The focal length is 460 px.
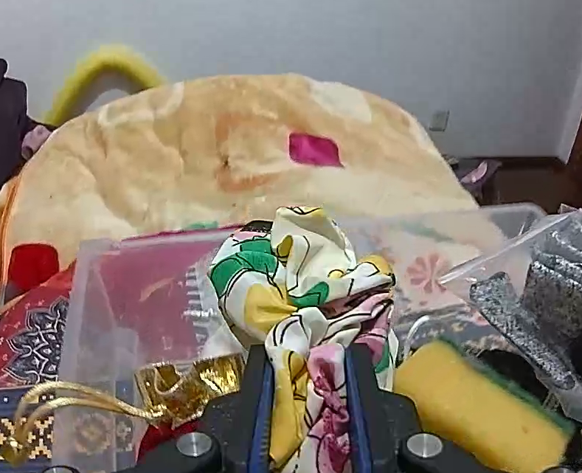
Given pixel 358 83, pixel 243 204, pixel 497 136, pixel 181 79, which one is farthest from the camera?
pixel 497 136

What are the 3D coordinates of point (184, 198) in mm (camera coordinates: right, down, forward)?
(-149, -52, 617)

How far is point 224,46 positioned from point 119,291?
1.353 meters

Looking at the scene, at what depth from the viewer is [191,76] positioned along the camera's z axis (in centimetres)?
141.6

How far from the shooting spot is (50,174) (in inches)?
24.17

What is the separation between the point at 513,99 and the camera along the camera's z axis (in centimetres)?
185.4

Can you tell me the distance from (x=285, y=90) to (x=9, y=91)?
534mm

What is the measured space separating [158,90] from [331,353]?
71.8 centimetres

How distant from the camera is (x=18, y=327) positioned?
308 mm

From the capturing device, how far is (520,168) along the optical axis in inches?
82.77

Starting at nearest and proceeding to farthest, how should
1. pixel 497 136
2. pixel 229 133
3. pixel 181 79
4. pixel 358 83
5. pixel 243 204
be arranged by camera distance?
pixel 243 204 → pixel 229 133 → pixel 181 79 → pixel 358 83 → pixel 497 136

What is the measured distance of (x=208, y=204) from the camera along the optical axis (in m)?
0.605

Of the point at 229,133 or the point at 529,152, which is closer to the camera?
the point at 229,133

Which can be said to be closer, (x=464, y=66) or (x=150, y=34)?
(x=150, y=34)

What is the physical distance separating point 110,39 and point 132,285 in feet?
4.340

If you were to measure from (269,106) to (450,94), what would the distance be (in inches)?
50.88

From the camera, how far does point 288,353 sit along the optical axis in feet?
0.379

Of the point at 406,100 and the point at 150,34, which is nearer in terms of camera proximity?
the point at 150,34

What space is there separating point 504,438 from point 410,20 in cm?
168.3

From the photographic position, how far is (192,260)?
21.4 cm

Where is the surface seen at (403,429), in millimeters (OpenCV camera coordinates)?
(22, 38, 82)

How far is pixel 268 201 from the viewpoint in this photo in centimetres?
56.1

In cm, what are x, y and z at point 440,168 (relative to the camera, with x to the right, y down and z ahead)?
(26.0, -12.0, 75.9)
